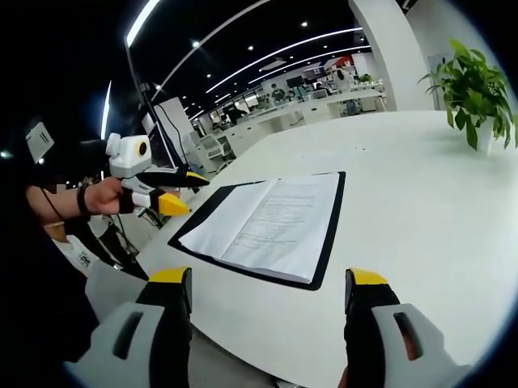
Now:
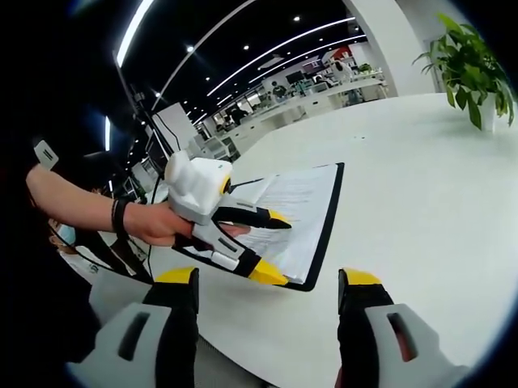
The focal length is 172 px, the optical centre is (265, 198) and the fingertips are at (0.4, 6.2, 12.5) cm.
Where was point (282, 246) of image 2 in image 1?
[288, 246]
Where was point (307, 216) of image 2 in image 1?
[311, 219]
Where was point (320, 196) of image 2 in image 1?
[323, 201]
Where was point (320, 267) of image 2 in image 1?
[326, 267]
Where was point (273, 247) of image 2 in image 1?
[278, 247]
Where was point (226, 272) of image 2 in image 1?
[225, 269]
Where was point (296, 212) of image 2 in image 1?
[301, 215]
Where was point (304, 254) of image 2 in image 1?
[310, 254]
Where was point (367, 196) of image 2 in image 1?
[368, 204]
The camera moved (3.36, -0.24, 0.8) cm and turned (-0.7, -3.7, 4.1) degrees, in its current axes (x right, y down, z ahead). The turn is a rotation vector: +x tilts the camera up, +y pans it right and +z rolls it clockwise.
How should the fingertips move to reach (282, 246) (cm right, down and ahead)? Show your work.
In image 1: (288, 246)
Lens distortion: small
Corrected for the turn = (288, 246) rotated by (0.7, 3.7, -4.1) degrees = (303, 242)
Shift in x = 303 - 282 = 21 px
Pixels from centre = 303 - 265 = 38 px
Depth = (focal length × move right - pixels from centre × move ahead) / shift = (172 × 3.36 - 38 × 0.8) / 21 = (577.92 - 30.4) / 21 = 547.52 / 21 = 26.1 cm
Right of the camera ≈ 2.6 cm
Down from the camera ≈ 7.6 cm
Offset = (right, down, depth) - fingertips = (2.6, 7.6, 26.1) - (0.4, 6.2, 12.5) = (2.2, 1.4, 13.6) cm
Would the fingertips close on that exact spot? no
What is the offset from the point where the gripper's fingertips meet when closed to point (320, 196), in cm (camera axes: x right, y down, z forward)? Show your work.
In image 1: (323, 201)
Lens distortion: small
Corrected for the turn = (323, 201) rotated by (0.7, 3.7, -4.1) degrees = (336, 194)
Shift in x = 336 - 320 = 16 px
Pixels from centre = 336 - 265 = 71 px
Depth = (focal length × move right - pixels from centre × move ahead) / shift = (172 × 3.36 - 71 × 0.8) / 16 = (577.92 - 56.8) / 16 = 521.12 / 16 = 32.6 cm
Right of the camera ≈ 10.7 cm
Down from the camera ≈ -0.4 cm
Offset = (right, down, depth) - fingertips = (10.7, -0.4, 32.6) - (0.4, 6.2, 12.5) = (10.3, -6.6, 20.1) cm
Would the fingertips close on that exact spot? no
